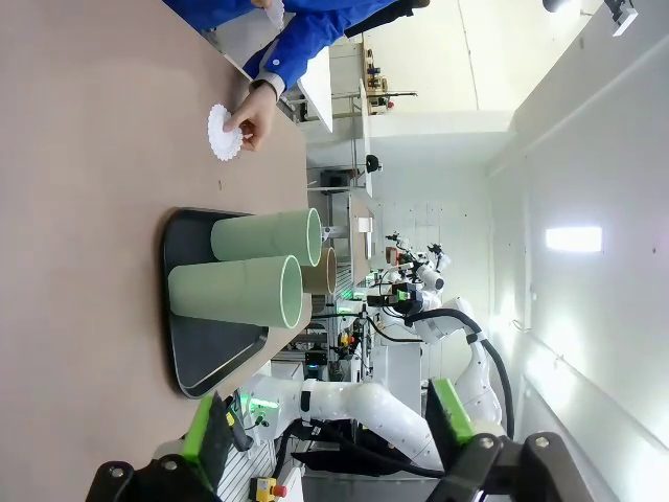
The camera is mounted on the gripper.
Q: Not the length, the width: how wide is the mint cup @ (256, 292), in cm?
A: It measures about 7.2cm.
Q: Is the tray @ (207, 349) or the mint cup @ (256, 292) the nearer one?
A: Closer: the mint cup
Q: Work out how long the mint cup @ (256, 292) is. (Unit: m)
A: 0.171m end to end.
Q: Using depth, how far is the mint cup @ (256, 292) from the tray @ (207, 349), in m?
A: ~0.194m
